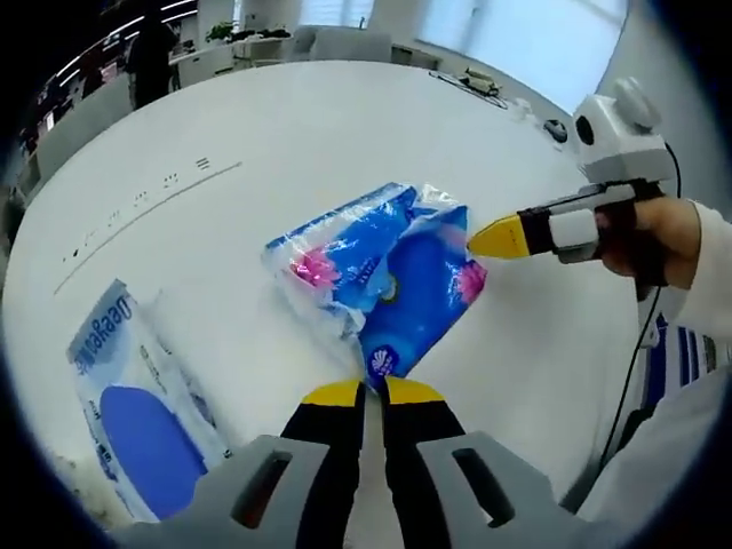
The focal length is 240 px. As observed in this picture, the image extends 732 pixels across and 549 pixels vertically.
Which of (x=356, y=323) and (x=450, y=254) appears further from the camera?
(x=450, y=254)

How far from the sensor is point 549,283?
0.210 m

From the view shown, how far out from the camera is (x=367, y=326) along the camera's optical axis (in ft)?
0.435

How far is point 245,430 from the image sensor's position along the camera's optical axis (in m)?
0.097

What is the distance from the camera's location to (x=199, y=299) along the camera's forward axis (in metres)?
0.130

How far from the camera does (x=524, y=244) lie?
0.135m

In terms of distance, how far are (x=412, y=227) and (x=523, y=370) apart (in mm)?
141

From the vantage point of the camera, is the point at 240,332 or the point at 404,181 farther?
the point at 404,181

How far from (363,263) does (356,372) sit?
0.207 feet

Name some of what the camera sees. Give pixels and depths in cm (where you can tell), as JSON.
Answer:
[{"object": "person", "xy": [150, 46]}, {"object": "white table", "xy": [286, 137], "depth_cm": 24.8}, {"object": "blue plastic tissue pack", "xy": [382, 281], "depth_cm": 13.9}]

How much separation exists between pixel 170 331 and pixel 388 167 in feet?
0.826

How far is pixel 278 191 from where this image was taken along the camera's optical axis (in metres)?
0.194

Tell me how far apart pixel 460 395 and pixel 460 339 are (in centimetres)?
4.0

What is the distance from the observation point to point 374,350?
0.425 feet

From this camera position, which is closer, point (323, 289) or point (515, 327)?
point (323, 289)

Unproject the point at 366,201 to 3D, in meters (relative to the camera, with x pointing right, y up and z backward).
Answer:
(-0.005, 0.048, -0.163)

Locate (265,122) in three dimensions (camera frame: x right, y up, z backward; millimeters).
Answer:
(-148, 205, -264)

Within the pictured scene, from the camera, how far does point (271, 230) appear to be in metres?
0.171
